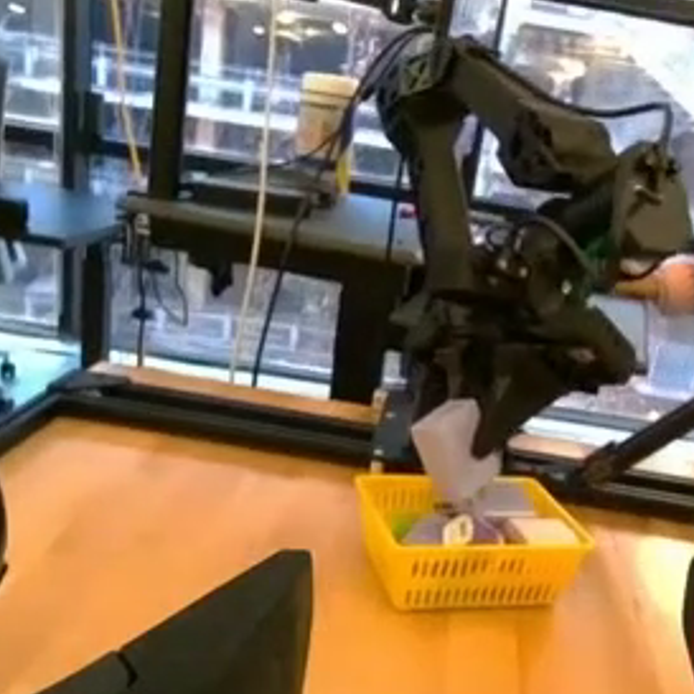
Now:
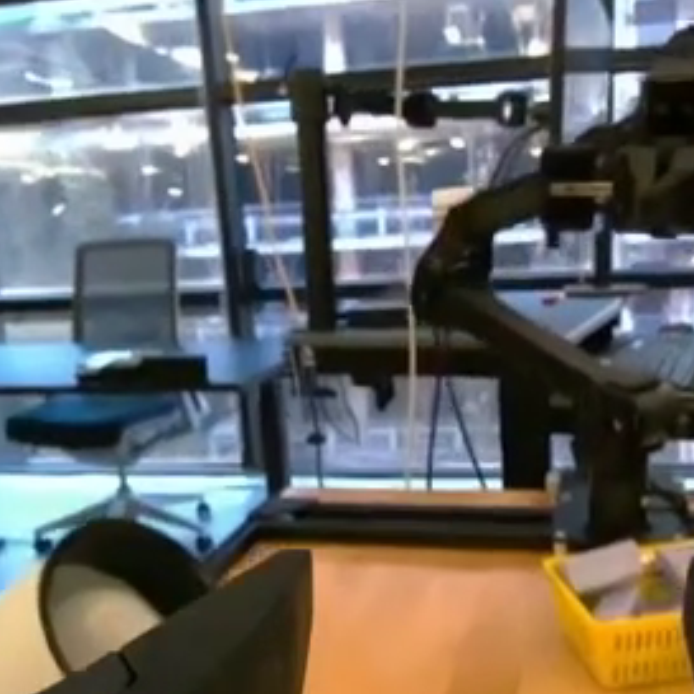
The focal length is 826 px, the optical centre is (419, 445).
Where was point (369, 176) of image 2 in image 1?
[241, 43]
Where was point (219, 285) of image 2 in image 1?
[54, 127]
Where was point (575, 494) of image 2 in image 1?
[400, 414]
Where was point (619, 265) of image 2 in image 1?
[480, 192]
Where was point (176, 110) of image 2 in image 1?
out of view
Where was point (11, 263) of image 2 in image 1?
out of view
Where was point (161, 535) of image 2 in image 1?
out of view
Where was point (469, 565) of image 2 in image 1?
[282, 470]
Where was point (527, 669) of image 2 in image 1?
[325, 583]
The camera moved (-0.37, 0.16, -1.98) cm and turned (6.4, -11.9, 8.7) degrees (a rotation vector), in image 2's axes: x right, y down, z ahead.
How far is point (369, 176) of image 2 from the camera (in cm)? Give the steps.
Match in image 1: (241, 43)
Lens distortion: small
With the camera's turn undone = (241, 43) rotated by (-6.4, 11.9, -8.7) degrees = (371, 177)
Disparity in x = 371 - 369 = 2 px, too small to triangulate
Depth by eye ~ 341.2 cm
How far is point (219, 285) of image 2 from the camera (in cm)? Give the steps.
Match in image 1: (54, 127)
Lens distortion: small
With the camera's turn undone = (54, 127) rotated by (-6.4, 11.9, -8.7) degrees = (220, 287)
Disparity in y = 287 - 285 = 2 px, too small to triangulate
Depth by eye ~ 372.8 cm
